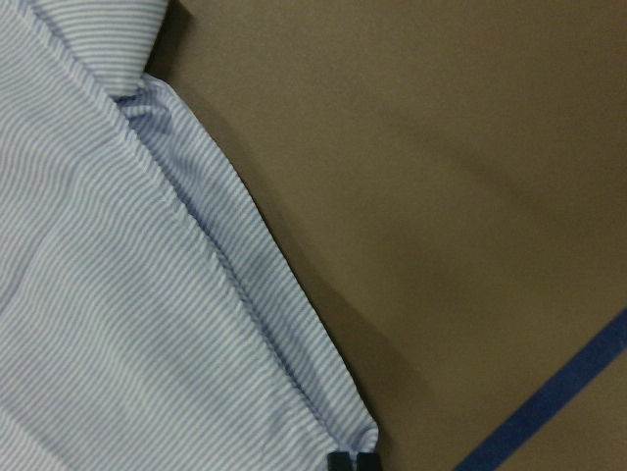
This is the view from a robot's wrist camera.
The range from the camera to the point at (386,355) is seventeen centimetres.
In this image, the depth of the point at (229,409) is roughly sixteen centimetres.
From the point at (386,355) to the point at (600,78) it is twelve centimetres.
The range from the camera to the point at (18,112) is nineteen centimetres.
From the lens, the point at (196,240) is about seventeen centimetres away.
